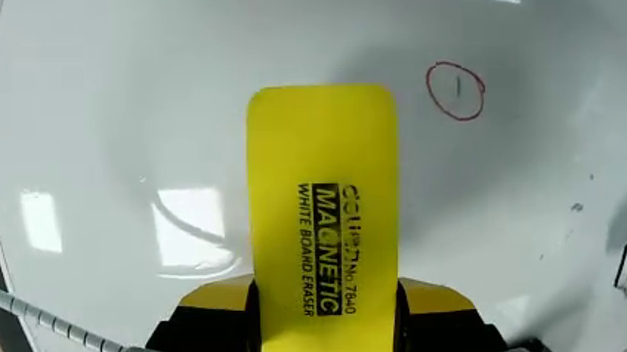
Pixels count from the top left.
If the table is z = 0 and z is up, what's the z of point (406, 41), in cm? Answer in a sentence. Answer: Its height is 0.0 cm.
